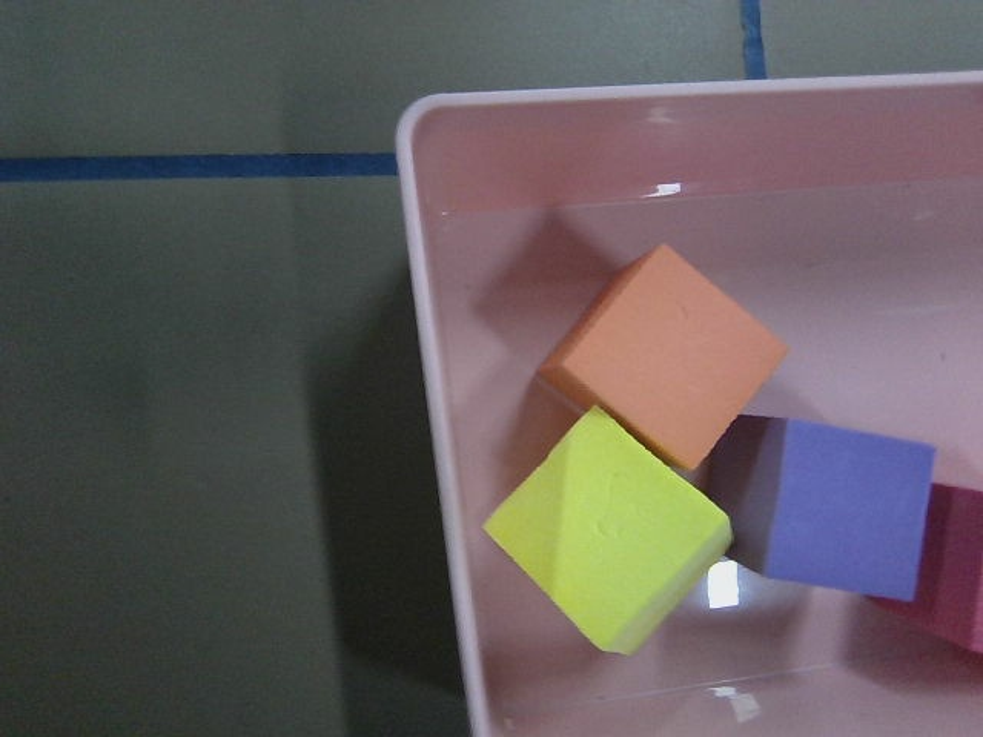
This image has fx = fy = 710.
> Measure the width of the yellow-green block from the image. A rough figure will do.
0.08 m
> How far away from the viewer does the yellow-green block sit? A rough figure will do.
0.27 m
